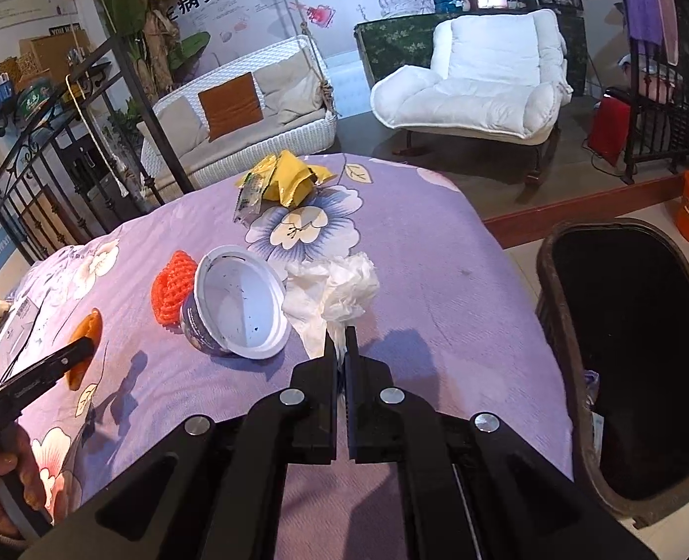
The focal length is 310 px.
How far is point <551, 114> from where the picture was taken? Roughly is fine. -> The camera is 0.68 m from point <551, 114>.
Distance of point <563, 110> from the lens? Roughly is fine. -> Somewhere near 1.46 m.
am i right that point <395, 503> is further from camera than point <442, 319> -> Nope
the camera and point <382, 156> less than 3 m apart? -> Yep
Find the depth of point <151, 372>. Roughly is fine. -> Point <151, 372> sits about 0.24 m away.
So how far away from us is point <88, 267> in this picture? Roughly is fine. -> The depth is 0.45 m.
